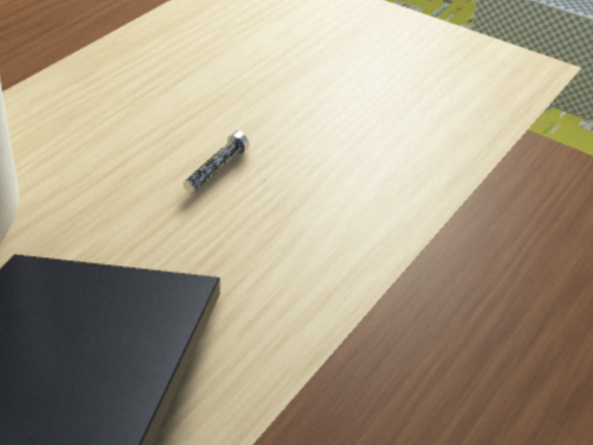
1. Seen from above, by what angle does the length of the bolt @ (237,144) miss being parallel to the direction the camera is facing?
34°.
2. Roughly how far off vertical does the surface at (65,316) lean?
73°.
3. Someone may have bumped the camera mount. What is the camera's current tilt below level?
45°.
